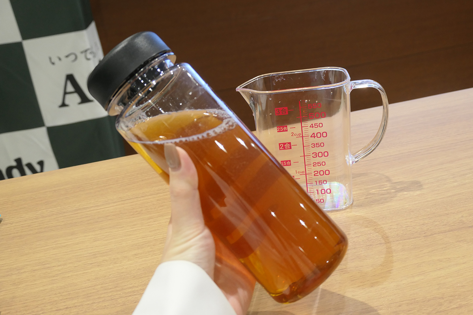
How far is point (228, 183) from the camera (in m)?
0.293
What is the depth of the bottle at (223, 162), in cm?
32.5
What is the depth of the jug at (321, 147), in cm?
49.5
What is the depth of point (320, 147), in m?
0.462
